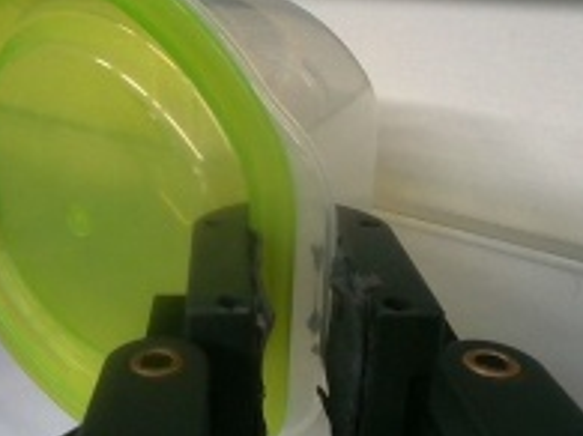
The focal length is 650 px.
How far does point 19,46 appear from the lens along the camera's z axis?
0.133 m

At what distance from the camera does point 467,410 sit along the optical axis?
0.218ft

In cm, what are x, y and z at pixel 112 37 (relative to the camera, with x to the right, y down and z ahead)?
(-3.2, -3.2, 11.4)

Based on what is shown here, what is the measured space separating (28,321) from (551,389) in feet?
0.417

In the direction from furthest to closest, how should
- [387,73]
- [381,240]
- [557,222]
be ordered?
1. [387,73]
2. [557,222]
3. [381,240]

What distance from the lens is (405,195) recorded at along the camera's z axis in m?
0.196

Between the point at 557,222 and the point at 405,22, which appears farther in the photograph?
the point at 405,22

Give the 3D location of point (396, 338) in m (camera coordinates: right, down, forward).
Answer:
(0.012, 0.014, 0.077)

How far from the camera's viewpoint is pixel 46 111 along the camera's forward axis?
13.4cm

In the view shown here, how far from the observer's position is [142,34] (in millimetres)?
108

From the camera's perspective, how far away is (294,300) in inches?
3.87

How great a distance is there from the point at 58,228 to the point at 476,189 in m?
0.114

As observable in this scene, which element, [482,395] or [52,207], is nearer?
[482,395]

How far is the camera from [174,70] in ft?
0.352

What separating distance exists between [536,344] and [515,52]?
3.54 inches

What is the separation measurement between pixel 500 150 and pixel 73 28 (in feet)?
0.409

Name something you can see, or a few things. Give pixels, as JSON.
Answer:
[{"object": "clear tub", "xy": [306, 67]}]

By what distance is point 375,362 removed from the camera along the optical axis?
7.8 centimetres
